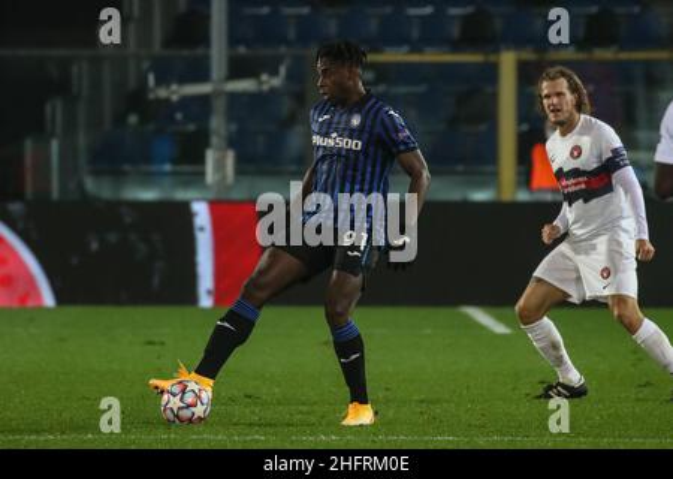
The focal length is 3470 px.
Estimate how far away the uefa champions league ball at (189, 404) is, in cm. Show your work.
Opposite edges: (160, 401), (211, 401)
Physical size ≈ 24.0 cm
Apparent size = 211 - 160 = 51 px
Depth = focal length * physical size / apparent size = 3470 * 24.0 / 51 = 1632.9 cm
